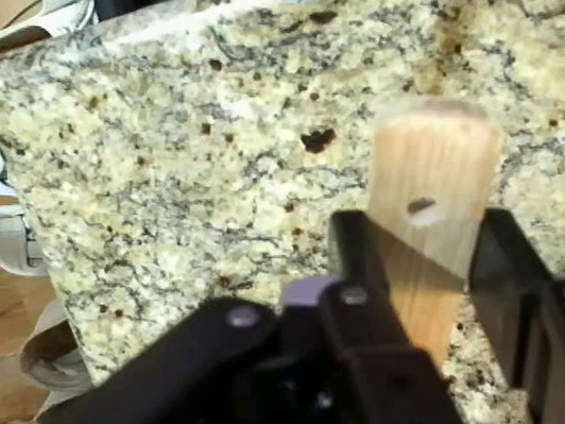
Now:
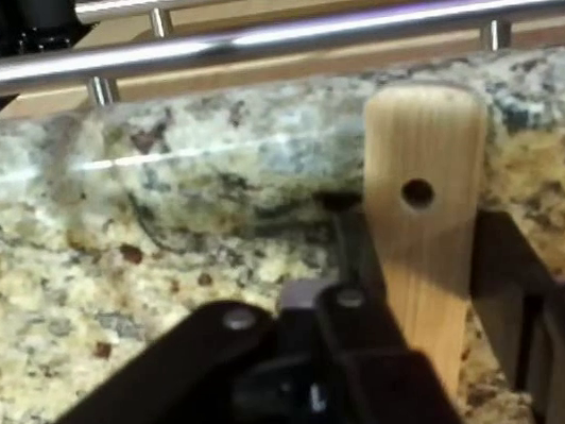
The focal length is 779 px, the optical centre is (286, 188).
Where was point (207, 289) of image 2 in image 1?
[257, 82]
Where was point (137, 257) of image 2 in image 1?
[217, 66]
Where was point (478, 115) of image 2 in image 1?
moved
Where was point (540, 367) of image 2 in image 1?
on the gripper
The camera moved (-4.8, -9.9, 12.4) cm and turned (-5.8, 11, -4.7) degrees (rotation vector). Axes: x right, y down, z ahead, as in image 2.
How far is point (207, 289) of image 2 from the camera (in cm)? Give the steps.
In image 1: (257, 82)
Lens distortion: small
With the camera's turn undone = (257, 82) rotated by (5.8, -11, 4.7) degrees = (115, -12)
Disparity in y = -12 - 289 = -301 px
Pixels from centre = -12 - 188 = -200 px
Depth = (focal length * move down - pixels from centre * move ahead) / disparity = (779 * (-9.9) - (-200) * 12.4) / (-301) = (-7712.1 - (-2480)) / (-301) = -5232.1 / (-301) = 17.4 cm
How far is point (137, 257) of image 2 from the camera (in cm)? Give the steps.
In image 1: (217, 66)
Lens distortion: small
With the camera's turn undone = (217, 66) rotated by (5.8, -11, 4.7) degrees = (73, -34)
Disparity in y = -34 - 257 = -291 px
Pixels from centre = -34 - 188 = -222 px
Depth = (focal length * move down - pixels from centre * move ahead) / disparity = (779 * (-9.9) - (-222) * 12.4) / (-291) = (-7712.1 - (-2752.8)) / (-291) = -4959.3 / (-291) = 17.0 cm
